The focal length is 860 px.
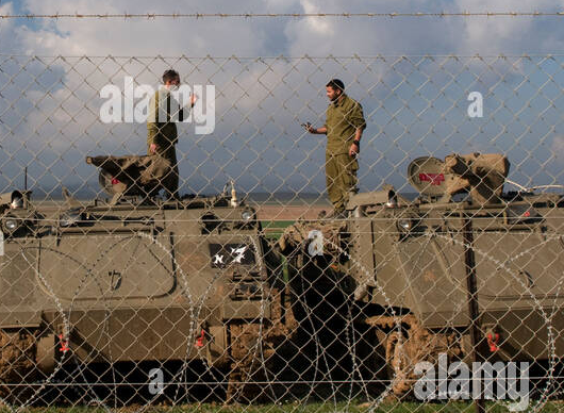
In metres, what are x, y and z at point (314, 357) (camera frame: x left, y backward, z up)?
(-0.30, -8.93, -1.52)

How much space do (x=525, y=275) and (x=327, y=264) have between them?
2049mm

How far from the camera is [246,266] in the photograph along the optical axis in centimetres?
712

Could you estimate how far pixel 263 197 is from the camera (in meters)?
4.30

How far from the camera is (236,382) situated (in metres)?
5.72

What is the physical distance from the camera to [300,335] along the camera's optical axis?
27.3 feet

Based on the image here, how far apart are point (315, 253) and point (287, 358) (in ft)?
3.57

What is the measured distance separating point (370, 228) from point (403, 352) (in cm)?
112

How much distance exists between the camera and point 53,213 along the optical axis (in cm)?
682

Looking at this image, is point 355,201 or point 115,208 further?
point 355,201

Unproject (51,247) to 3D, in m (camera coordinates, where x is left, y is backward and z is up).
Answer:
(1.94, -7.06, -0.35)

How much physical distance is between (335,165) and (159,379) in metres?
2.67

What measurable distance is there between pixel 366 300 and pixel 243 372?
1779 mm

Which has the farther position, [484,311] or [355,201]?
[355,201]

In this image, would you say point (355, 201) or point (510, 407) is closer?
point (510, 407)

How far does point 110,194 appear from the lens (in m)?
7.97

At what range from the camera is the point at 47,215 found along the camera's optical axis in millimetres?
6644

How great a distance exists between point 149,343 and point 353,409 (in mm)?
1715

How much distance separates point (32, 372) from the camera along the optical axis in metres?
6.73

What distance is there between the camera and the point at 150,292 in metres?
6.87

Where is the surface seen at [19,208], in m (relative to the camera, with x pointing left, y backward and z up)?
(2.41, -7.65, -0.02)
